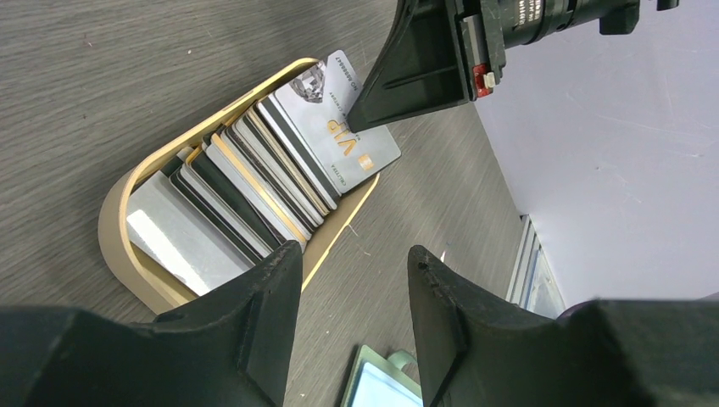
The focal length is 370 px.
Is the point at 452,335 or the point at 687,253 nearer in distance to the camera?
the point at 452,335

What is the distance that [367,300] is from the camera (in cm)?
30.9

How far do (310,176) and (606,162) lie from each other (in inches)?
20.83

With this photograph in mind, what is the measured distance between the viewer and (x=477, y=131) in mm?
572

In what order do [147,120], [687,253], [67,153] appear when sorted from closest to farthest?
[67,153] → [147,120] → [687,253]

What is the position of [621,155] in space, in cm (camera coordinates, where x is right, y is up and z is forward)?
(39.8, 7.7, 55.1)

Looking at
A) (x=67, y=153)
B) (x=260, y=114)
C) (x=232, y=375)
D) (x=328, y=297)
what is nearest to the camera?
(x=232, y=375)

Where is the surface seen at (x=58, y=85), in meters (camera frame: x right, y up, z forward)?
(-0.142, 0.057, 0.171)

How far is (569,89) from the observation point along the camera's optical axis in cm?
53.0

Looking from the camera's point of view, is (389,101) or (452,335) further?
(389,101)

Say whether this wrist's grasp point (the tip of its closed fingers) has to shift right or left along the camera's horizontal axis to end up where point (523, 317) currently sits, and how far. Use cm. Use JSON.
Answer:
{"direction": "right", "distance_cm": 3.4}

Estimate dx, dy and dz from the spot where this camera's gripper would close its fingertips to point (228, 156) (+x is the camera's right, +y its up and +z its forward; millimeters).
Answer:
(-71, 46, 56)

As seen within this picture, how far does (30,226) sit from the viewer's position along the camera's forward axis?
15.5cm

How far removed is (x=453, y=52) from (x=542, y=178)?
1.578 ft

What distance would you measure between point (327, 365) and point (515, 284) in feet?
1.358

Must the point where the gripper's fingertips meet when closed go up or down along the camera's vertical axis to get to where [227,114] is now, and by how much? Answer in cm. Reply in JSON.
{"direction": "up", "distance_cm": 6.8}

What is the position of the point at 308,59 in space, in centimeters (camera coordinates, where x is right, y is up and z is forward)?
(-3.4, 9.6, 23.9)

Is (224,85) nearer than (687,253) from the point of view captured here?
Yes

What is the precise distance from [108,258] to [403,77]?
0.191 m

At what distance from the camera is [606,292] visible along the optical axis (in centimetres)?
70.5

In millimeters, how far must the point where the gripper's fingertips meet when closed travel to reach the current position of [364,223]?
174

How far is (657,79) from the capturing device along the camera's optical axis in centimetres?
47.9

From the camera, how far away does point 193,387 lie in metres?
0.057

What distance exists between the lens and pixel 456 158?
493 millimetres

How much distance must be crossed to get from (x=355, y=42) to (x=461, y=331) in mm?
349

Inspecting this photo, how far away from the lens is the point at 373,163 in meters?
0.267

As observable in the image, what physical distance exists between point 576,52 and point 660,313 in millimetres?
584
